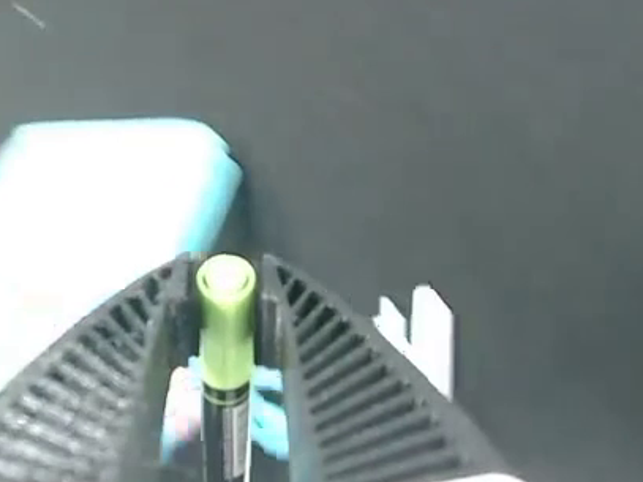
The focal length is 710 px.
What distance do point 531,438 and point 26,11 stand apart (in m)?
0.434

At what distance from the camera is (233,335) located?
0.129 m

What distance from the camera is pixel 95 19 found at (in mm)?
485

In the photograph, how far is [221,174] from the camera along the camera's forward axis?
1.289 feet

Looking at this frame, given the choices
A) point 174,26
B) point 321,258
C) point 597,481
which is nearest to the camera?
point 597,481

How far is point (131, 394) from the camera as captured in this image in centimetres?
9.6

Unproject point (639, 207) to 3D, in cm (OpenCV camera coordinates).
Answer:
(15.6, -1.7, 35.7)

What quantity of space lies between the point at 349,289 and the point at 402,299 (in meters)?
0.027

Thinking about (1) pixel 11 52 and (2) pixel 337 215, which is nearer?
(2) pixel 337 215

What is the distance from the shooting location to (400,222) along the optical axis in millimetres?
375

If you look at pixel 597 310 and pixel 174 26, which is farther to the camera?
pixel 174 26

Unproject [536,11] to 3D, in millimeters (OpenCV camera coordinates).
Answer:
(129, -138, 425)

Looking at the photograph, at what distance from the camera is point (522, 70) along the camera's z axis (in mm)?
407

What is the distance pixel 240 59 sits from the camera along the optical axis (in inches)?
17.55

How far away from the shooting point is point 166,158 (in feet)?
1.296

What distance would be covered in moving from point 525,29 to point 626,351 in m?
0.198

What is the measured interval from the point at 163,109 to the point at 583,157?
24.6 centimetres

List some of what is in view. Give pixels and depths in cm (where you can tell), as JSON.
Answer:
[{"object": "green marker", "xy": [225, 332], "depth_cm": 12.8}, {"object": "pouch", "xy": [73, 234]}]
